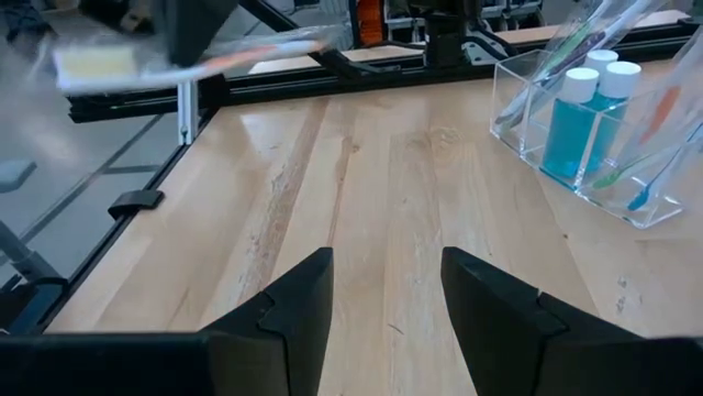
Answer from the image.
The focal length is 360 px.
- depth reading for the surface at (601,209) (cm): 29
- the surface at (613,90) depth (from camera) (cm): 27
- distance camera to the surface at (527,143) (cm): 34
- the surface at (446,371) observed depth (cm): 21
- estimated 3D distance, the surface at (446,371) to the surface at (391,96) (cm): 39
- depth of the surface at (399,112) (cm): 47
- the surface at (391,96) depth from viewpoint (cm): 51
